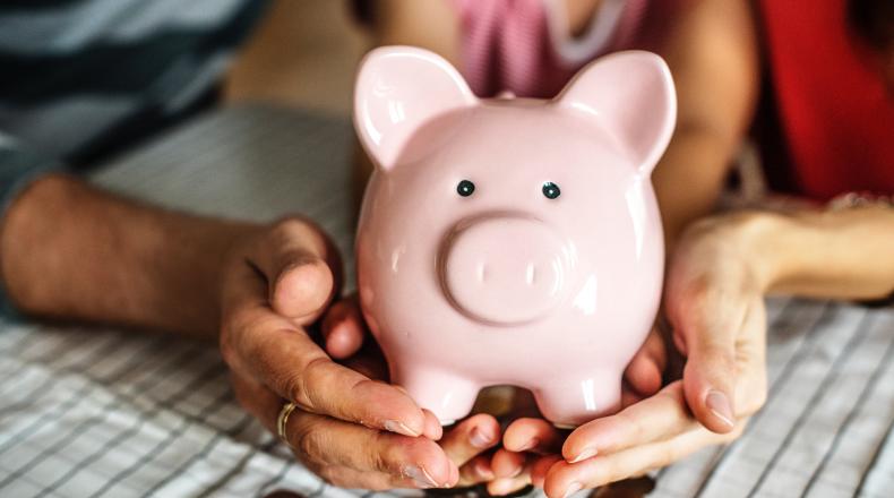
Width-wise, the piggy bank at x=510, y=230 comes in at 0.115 m.
The estimated depth of the piggy bank at x=510, y=230 from the camera is 0.449 m.
